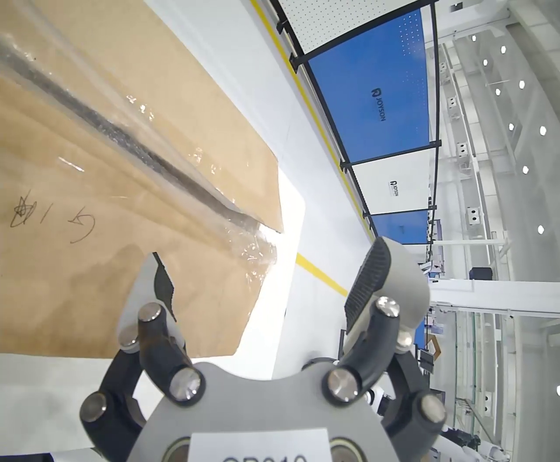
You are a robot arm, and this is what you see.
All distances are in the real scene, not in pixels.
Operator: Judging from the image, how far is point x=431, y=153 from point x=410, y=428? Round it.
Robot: 3.2 m.
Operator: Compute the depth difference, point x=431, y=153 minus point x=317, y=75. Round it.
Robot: 0.5 m.
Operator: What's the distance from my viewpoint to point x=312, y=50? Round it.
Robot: 1.8 m.
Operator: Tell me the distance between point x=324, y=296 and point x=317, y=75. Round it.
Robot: 2.3 m.
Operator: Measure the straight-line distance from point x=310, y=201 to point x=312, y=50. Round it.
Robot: 1.4 m.
